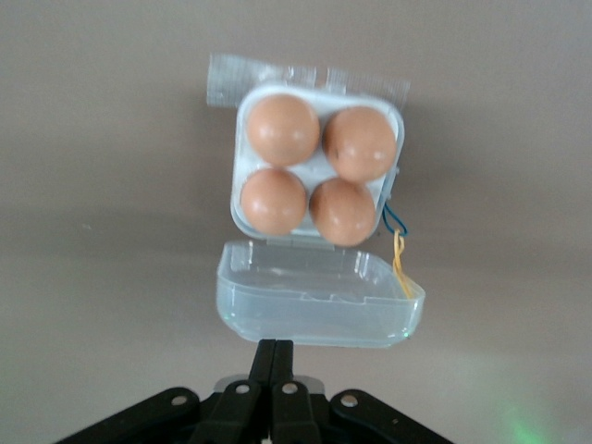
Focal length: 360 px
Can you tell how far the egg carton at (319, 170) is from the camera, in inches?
~9.0in

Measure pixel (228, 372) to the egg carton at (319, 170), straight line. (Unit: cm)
~24.9cm

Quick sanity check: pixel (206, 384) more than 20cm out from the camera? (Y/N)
Y

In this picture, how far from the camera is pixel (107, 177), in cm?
~25.6cm

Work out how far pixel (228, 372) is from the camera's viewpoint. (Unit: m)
~0.370m

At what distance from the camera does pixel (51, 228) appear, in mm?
~271mm

